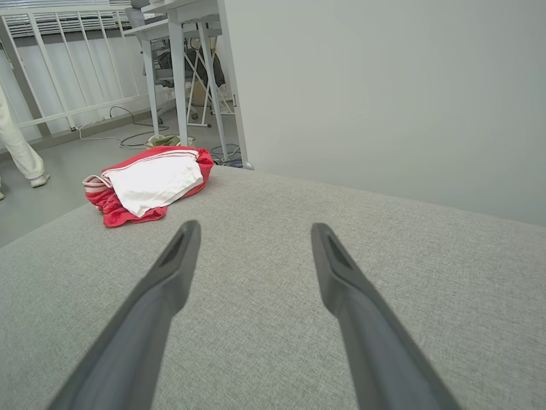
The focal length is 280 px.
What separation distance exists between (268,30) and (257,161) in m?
0.355

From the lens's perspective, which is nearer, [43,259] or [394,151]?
[43,259]

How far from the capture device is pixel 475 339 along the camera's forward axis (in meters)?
0.209

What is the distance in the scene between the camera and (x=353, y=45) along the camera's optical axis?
54.9cm

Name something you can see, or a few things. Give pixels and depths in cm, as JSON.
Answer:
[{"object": "garment", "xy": [149, 183], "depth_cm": 41.9}]

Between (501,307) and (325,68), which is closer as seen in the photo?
(501,307)

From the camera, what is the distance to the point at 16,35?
1.964 meters

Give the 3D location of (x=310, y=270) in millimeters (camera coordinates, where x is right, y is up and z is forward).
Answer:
(37, -65, 281)

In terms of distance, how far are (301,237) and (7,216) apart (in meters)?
1.703

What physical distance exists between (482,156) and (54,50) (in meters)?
3.094

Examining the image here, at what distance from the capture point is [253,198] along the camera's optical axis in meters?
0.428

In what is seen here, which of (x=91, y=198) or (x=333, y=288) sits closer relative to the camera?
(x=333, y=288)

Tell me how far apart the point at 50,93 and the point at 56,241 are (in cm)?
274.4

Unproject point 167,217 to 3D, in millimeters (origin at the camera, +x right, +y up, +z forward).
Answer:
(-156, -19, 400)

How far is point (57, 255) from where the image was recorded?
35.1cm

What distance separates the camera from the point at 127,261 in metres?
0.323

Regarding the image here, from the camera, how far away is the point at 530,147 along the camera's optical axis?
18.11 inches

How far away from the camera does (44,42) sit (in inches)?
83.37
